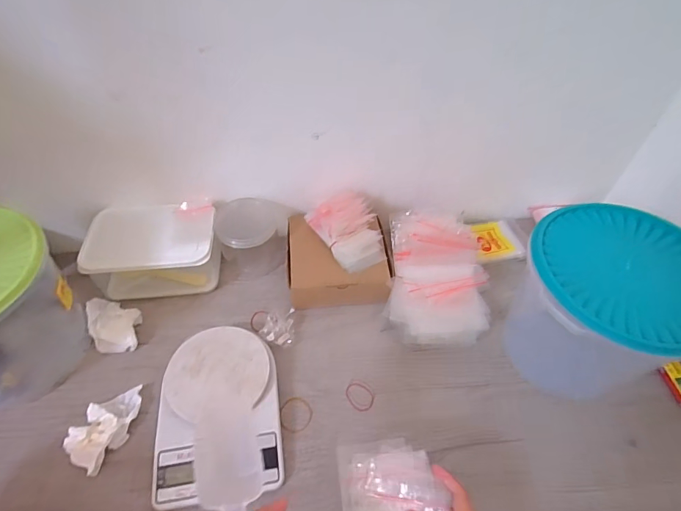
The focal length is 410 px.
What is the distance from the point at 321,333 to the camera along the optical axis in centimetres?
62.5

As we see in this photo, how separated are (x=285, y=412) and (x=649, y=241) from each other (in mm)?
509

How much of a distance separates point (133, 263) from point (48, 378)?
197mm

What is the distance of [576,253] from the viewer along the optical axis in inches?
18.84

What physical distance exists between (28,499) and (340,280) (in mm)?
478

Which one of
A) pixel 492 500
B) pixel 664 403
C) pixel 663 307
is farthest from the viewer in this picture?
pixel 664 403

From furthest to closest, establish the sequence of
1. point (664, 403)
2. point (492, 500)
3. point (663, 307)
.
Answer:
point (664, 403)
point (492, 500)
point (663, 307)

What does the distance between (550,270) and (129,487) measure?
21.63 inches

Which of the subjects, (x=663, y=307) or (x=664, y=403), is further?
(x=664, y=403)

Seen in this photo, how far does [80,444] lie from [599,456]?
66.2 centimetres

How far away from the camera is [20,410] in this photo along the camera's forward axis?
1.785 ft

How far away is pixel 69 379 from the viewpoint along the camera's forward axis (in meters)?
0.574

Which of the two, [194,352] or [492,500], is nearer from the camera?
[492,500]

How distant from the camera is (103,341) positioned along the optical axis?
59.1 cm

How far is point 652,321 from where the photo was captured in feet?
1.396

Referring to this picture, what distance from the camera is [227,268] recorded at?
0.691 m

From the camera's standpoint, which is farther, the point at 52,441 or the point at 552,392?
the point at 552,392

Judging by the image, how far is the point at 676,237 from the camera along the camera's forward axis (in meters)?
0.499

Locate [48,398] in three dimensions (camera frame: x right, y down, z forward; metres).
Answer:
(-0.399, 0.195, 0.556)

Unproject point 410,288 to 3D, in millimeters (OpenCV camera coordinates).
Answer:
(103, 48, 599)

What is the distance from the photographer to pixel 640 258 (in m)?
0.477

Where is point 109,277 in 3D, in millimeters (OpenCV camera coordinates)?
(-379, 37, 667)

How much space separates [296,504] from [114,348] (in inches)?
13.38
